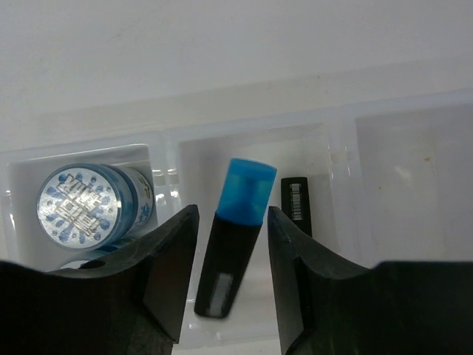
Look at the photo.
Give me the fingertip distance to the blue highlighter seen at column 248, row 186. About 2.0 centimetres.
